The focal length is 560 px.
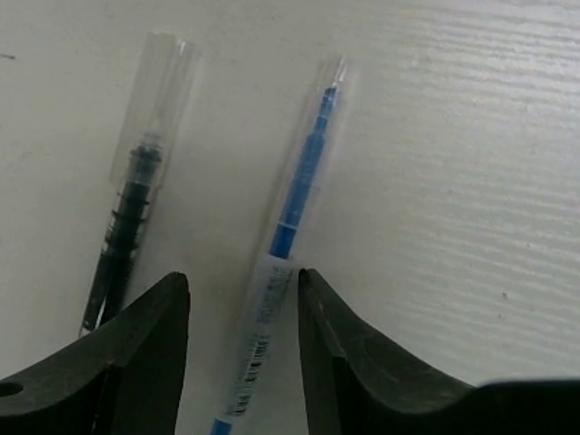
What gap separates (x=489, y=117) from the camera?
13.9cm

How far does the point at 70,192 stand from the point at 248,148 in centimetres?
5.4

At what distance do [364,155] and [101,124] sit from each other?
73 millimetres

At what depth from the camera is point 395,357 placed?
88 mm

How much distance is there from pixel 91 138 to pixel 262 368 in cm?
8.0

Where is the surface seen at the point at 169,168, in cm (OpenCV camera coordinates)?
(-3.3, -1.4, 15.3)

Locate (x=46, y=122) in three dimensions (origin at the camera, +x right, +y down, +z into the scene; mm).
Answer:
(-70, -27, 157)

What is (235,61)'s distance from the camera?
14.7 cm

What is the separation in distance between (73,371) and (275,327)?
0.08m

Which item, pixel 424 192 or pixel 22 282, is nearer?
pixel 424 192

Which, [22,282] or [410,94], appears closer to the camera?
[410,94]

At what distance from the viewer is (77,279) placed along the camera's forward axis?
16.1 centimetres

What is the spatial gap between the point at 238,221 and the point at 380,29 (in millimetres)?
61

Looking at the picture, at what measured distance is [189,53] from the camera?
0.15m

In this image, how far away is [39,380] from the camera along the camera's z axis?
0.08 m

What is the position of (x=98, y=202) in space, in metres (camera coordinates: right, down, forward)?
(-0.055, -0.004, 0.158)

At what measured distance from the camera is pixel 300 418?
0.15m

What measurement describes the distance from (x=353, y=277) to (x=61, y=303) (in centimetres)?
8.6

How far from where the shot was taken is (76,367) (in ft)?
0.27

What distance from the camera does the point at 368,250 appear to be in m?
0.15
